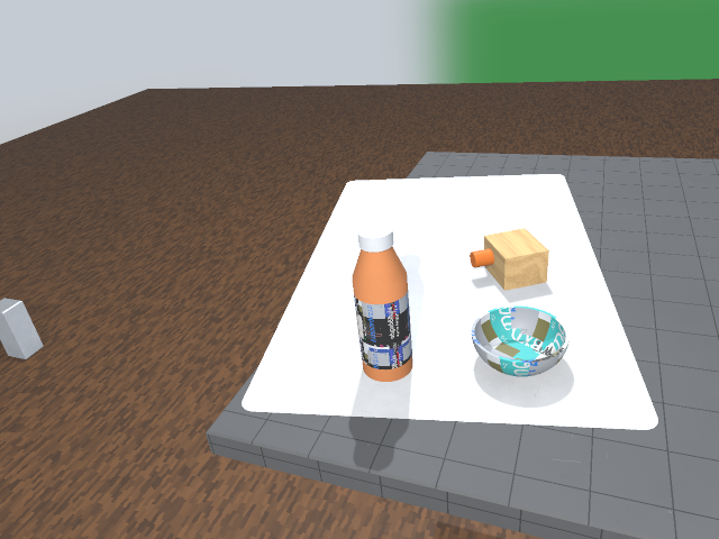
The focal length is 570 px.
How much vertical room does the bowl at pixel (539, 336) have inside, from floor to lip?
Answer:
29mm
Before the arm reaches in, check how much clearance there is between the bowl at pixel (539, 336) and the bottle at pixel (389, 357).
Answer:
57mm
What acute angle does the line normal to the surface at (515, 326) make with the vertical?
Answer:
56 degrees
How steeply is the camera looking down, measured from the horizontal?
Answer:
30 degrees
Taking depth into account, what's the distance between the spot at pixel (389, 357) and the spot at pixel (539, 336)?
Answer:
155mm
